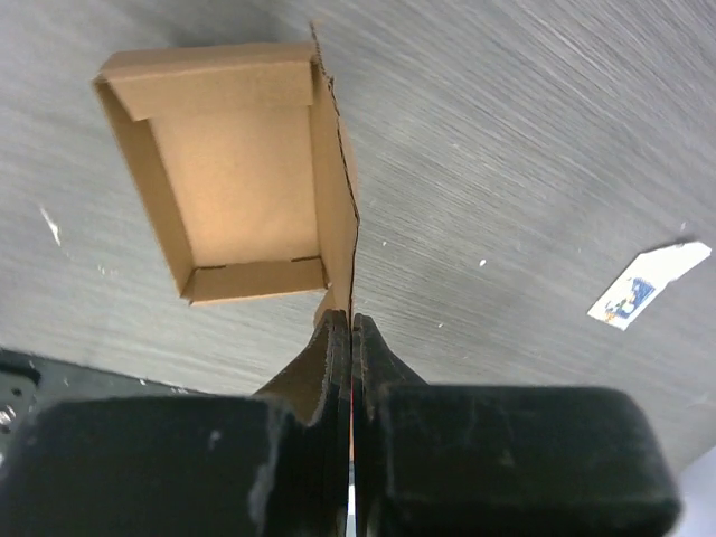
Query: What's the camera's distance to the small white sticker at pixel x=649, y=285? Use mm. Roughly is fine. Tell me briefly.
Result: Depth: 380 millimetres.
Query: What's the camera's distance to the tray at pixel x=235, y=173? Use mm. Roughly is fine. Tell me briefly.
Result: Depth: 232 millimetres.
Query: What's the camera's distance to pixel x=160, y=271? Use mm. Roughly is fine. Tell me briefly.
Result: Depth: 278 millimetres.
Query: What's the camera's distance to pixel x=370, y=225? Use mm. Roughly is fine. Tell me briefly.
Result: Depth: 291 millimetres.
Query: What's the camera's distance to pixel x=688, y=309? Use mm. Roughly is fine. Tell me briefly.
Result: Depth: 410 millimetres.
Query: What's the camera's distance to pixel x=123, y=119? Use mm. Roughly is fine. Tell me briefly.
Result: Depth: 185 millimetres.
